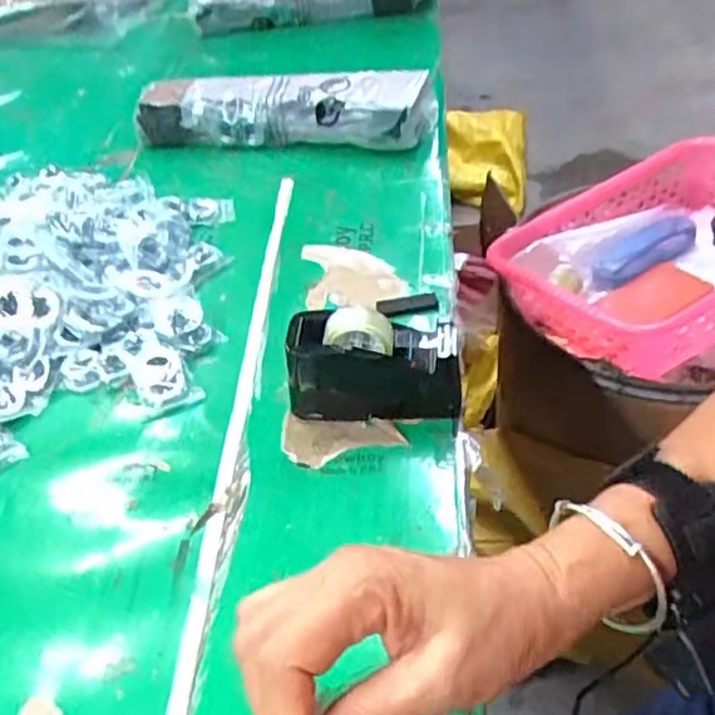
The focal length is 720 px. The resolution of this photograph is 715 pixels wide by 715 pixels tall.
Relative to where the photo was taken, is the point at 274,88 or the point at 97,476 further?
the point at 274,88

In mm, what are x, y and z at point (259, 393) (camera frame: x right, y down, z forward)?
(-70, 25, 511)

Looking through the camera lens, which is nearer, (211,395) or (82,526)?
(82,526)

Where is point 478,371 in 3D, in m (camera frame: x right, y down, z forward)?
(0.175, 0.021, 1.040)

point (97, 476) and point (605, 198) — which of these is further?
point (605, 198)

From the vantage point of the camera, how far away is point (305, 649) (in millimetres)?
261

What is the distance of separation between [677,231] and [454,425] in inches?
20.46

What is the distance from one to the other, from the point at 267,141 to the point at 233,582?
0.480 m

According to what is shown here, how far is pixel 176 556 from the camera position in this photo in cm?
43.3

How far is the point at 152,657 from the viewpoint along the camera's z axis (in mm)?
389

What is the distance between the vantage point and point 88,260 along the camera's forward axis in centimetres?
58.8

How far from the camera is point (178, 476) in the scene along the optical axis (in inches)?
18.56

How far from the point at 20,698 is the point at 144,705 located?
7.0cm

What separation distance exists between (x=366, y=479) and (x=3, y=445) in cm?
25.6

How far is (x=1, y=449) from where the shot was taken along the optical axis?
0.498m

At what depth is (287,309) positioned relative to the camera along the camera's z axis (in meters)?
0.555

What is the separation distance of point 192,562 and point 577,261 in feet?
1.880

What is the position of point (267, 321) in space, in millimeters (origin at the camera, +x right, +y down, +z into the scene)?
(-69, -27, 553)

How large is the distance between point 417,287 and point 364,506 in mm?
196

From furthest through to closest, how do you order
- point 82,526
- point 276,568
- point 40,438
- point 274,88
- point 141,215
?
point 274,88
point 141,215
point 40,438
point 82,526
point 276,568

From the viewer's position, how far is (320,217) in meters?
0.644

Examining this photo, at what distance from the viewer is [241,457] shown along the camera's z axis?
475mm

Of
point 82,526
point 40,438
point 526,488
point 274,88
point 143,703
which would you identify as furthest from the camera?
point 526,488
